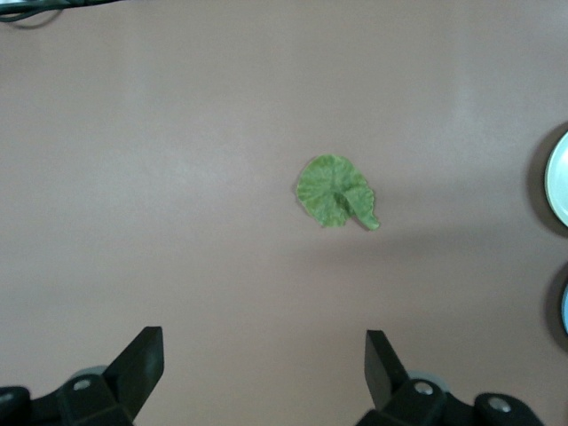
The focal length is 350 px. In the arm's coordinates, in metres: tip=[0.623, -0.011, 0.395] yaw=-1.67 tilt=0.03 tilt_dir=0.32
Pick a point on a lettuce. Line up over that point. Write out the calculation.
Lettuce: at (335, 190)
Going straight down, the gripper lands at: (284, 240)
Offset right in the picture ≈ 0.083 m
Offset up in the picture ≈ 0.080 m
Picture right, in the arm's axes = (cos(yaw), sin(yaw)) = (cos(-1.67), sin(-1.67)) = (-0.099, -0.995)
Picture up, in the arm's axes = (-sin(yaw), cos(yaw)) = (0.995, -0.099)
Move = offset right × picture right + offset up × picture up = 0.083 × (-0.099, -0.995) + 0.080 × (0.995, -0.099) = (0.071, -0.091) m
New position = tip + move = (0.623, -0.011) + (0.071, -0.091) = (0.694, -0.102) m
Length of the move = √(0.071² + (-0.091)²) = 0.115 m
Lined up to begin with (within 0.02 m)? 0.115 ≥ 0.02, so no
